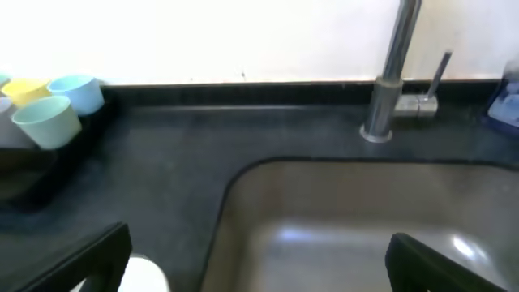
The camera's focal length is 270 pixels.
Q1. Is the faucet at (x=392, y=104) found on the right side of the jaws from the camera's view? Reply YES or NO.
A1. YES

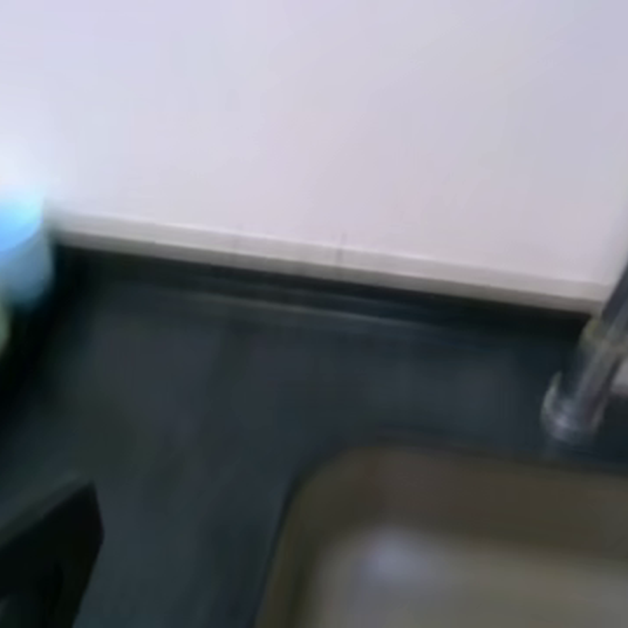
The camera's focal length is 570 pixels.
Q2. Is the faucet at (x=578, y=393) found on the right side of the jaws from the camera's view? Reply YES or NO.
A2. YES

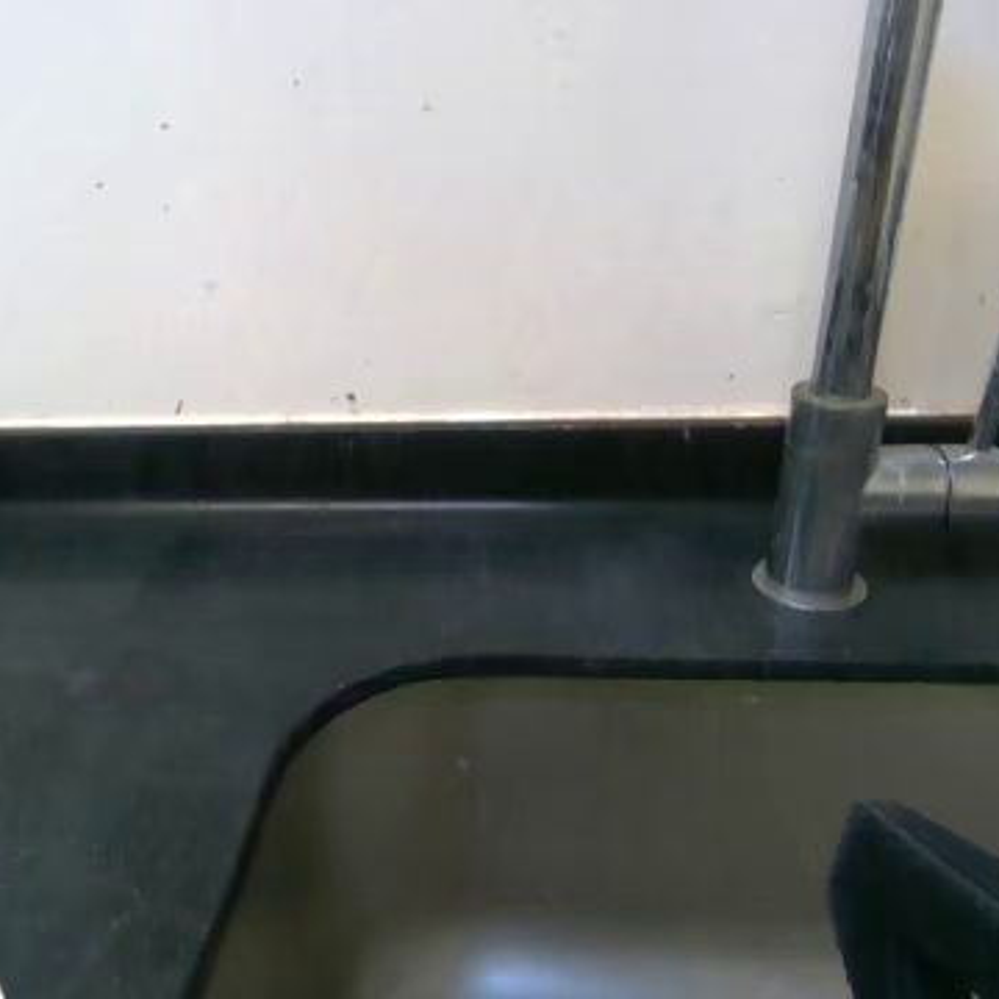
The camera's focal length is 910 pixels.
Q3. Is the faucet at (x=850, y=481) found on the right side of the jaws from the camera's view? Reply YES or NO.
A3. YES

